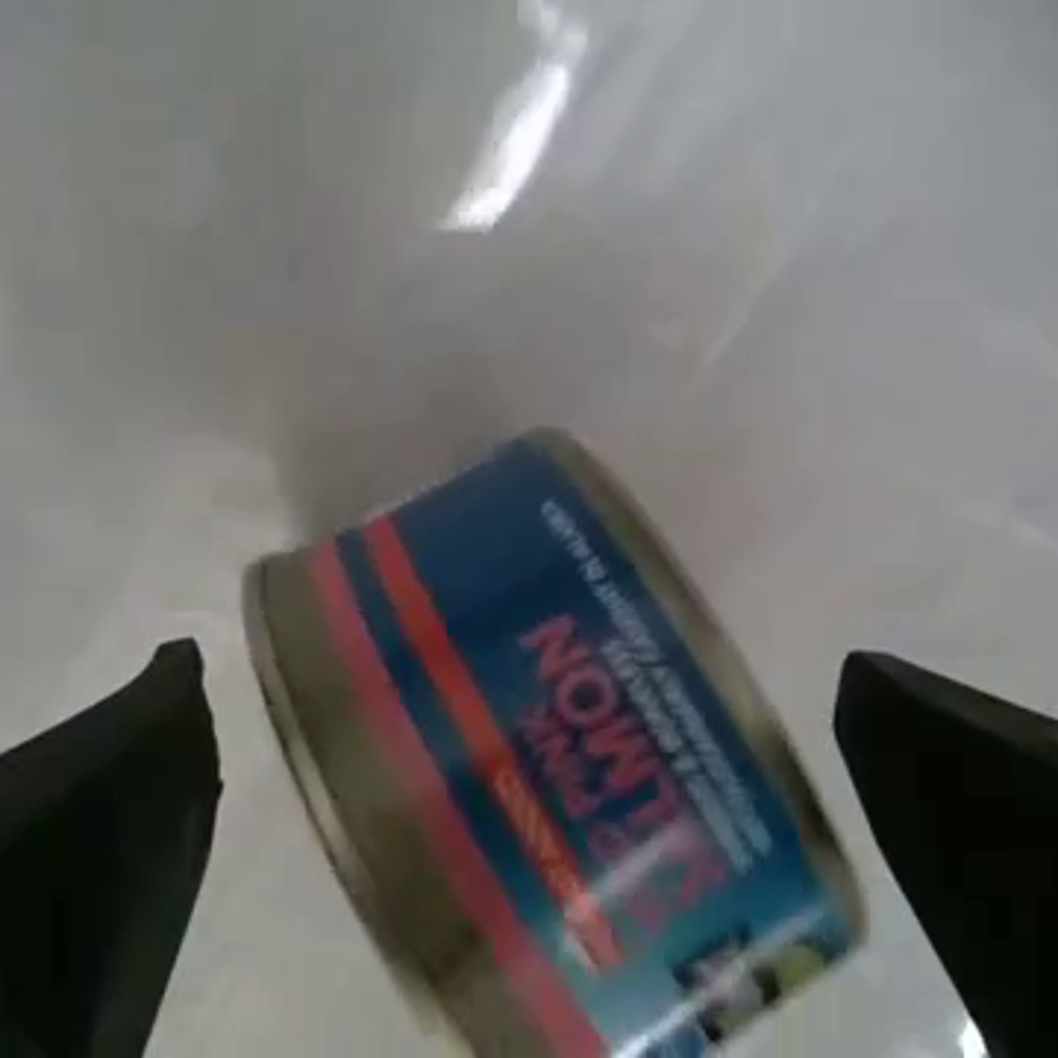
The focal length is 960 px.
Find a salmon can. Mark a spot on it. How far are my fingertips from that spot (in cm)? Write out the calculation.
Where the fingertips would meet: pixel (550, 694), depth ≈ 10.9 cm
Salmon can: pixel (586, 856), depth ≈ 8.4 cm
Ahead = object depth - fingertip depth = 8.4 - 10.9 = -2.5 cm
Right of the fingertips ≈ 0.1 cm
Down from the fingertips ≈ 1.0 cm
Total distance = √(ahead² + right² + down²) = √((-2.5)² + 0.1² + 1.0²) = 2.7 cm
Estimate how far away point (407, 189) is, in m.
0.137
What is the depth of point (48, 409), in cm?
14.3
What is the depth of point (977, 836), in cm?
8.3
